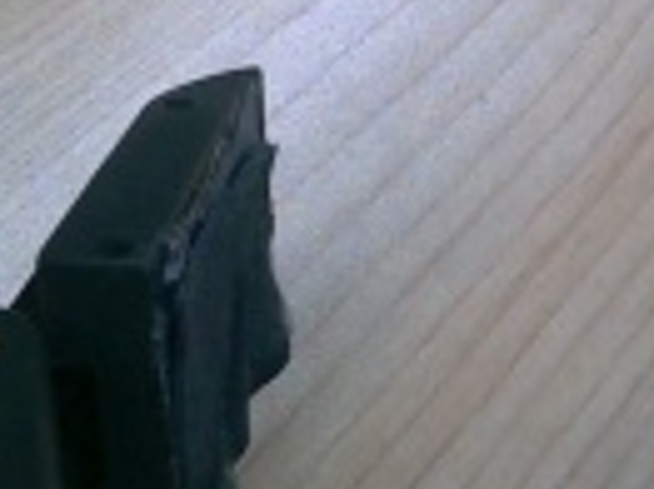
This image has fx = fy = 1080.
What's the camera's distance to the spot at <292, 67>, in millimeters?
149 mm.
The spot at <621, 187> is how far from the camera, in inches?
6.0 in.
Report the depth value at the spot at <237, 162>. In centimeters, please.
9.0 cm.
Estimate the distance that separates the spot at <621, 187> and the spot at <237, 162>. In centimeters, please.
7.9 cm.
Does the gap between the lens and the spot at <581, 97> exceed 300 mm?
No.
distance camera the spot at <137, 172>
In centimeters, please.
8.3 cm.
